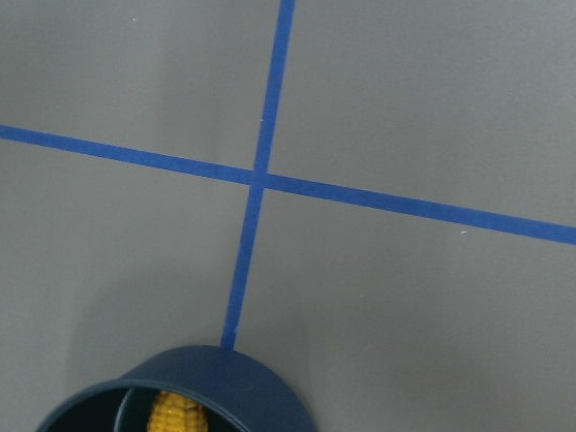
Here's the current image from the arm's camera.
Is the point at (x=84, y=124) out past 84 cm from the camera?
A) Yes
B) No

B

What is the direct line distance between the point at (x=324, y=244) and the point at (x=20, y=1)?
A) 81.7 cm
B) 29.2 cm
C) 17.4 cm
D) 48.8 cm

B

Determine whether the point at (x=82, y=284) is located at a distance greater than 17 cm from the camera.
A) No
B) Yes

B

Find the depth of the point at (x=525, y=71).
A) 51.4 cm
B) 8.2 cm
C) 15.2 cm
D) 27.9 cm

D

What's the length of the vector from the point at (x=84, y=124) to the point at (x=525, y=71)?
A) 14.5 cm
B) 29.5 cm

B

